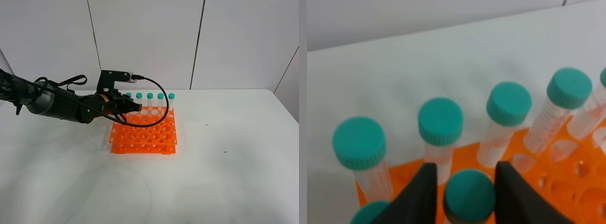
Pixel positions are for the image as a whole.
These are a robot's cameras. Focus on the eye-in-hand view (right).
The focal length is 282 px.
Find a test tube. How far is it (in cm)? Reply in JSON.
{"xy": [469, 195], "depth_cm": 10.5}
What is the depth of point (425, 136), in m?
0.12
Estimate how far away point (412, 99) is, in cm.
27.2
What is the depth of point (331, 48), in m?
0.30
